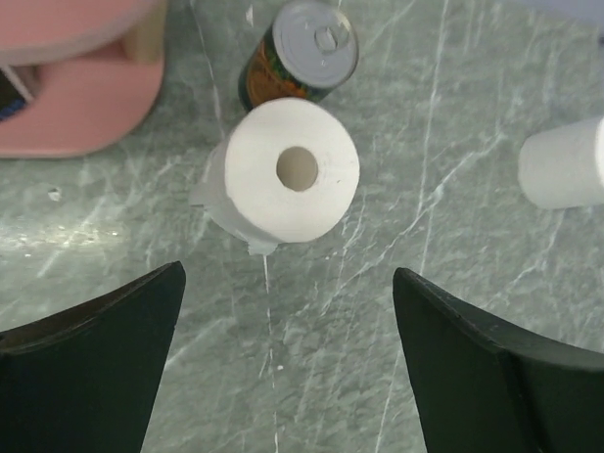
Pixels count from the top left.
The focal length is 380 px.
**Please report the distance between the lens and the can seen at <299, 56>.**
Roughly 29.2cm

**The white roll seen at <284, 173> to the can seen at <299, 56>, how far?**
Roughly 9.0cm

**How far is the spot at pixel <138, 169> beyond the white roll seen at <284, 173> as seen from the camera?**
Roughly 4.5cm

